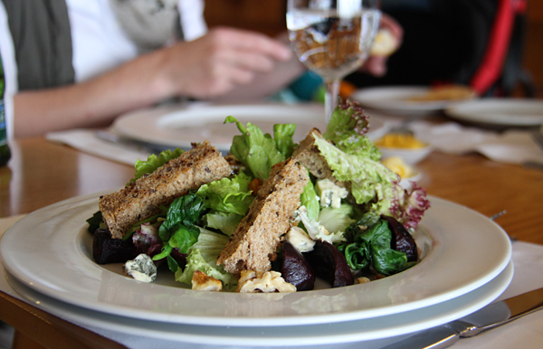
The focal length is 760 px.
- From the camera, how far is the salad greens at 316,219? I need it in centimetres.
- 44.0 cm
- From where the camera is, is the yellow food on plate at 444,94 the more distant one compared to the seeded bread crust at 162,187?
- yes
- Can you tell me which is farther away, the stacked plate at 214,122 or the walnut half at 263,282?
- the stacked plate
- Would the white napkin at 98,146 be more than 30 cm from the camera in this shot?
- yes
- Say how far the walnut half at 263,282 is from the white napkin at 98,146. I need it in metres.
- 0.336 m
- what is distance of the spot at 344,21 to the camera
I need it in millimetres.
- 633 mm
